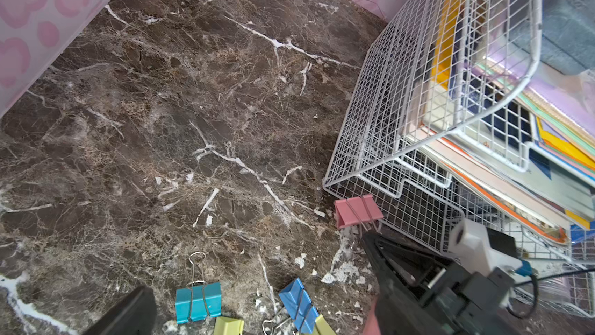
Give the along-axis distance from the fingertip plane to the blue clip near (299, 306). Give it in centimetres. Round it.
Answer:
12 centimetres
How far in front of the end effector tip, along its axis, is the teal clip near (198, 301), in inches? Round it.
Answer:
4 inches
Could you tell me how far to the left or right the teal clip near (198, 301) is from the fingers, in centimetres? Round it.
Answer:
7 centimetres left
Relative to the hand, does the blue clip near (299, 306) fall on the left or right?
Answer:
Right
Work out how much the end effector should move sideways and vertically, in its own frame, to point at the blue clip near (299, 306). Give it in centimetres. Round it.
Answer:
4 centimetres right, 18 centimetres down
